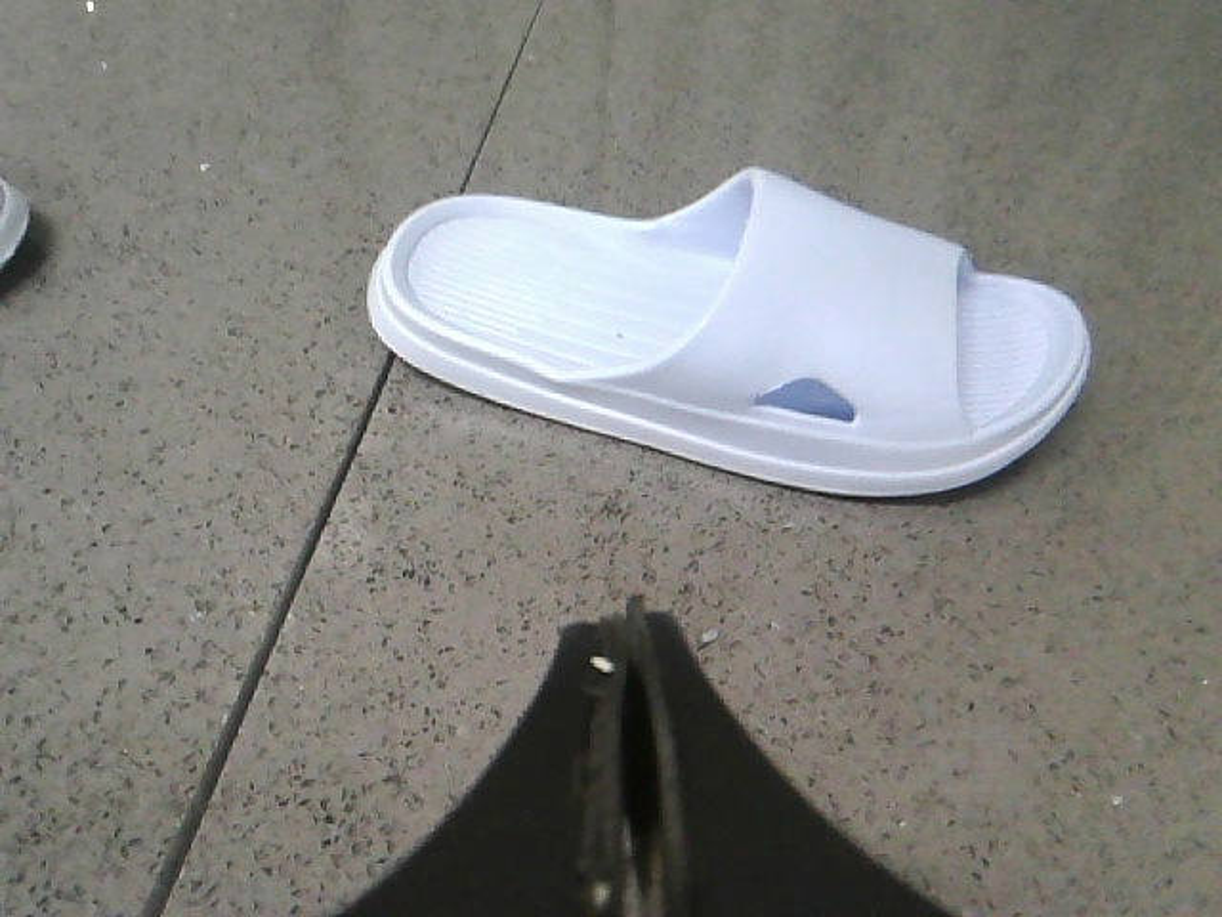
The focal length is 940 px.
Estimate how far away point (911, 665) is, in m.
0.262
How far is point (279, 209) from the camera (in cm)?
38.9
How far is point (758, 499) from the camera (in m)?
0.300
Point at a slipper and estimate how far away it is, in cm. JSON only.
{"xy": [770, 333], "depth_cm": 28.3}
